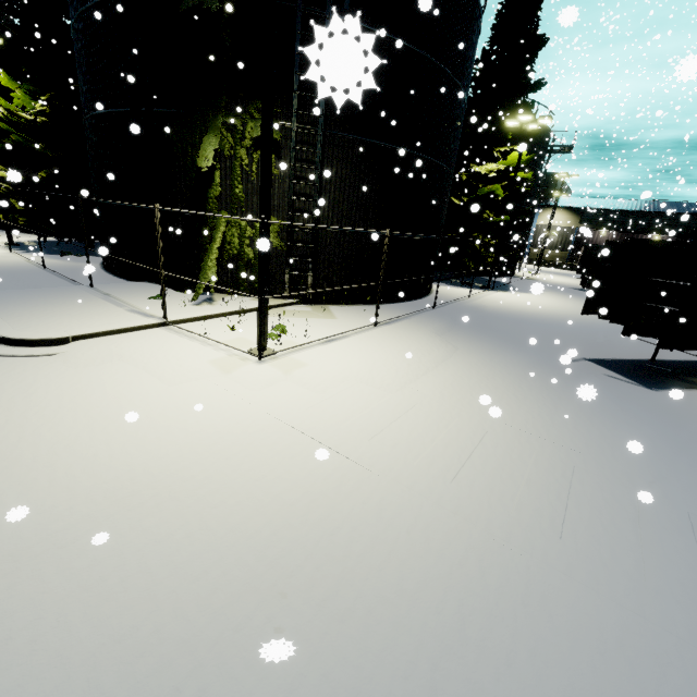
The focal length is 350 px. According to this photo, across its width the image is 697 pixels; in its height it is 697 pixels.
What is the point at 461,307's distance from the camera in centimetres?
1659

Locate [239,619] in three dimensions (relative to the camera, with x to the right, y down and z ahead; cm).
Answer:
(-95, 235, 303)

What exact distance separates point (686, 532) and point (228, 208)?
45.1 ft

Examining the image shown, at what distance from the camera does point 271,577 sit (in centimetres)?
340

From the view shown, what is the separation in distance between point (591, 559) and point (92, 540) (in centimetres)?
532

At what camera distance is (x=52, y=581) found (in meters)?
3.17

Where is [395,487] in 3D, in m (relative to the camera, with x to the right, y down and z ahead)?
(0.65, 1.90, 4.77)

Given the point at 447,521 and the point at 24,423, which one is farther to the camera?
the point at 24,423

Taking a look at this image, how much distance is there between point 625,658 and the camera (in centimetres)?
307

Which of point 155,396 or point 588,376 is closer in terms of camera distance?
point 155,396

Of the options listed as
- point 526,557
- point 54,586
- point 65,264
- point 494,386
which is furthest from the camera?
point 65,264

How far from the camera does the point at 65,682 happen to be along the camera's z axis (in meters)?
2.53

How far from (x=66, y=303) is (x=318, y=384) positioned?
8361 millimetres

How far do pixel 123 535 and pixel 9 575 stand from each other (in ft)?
2.88

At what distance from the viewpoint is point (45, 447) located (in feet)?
15.8

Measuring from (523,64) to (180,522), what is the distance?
29491 mm

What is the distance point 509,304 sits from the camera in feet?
63.7

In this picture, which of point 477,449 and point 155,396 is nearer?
point 477,449

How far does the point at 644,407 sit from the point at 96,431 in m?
11.1

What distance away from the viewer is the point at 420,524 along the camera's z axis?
13.8 feet

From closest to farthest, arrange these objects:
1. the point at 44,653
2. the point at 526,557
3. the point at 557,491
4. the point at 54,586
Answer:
the point at 44,653
the point at 54,586
the point at 526,557
the point at 557,491

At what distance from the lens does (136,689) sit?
99.6 inches

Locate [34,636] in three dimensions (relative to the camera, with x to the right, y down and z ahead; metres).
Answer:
(-2.49, 2.28, 2.76)
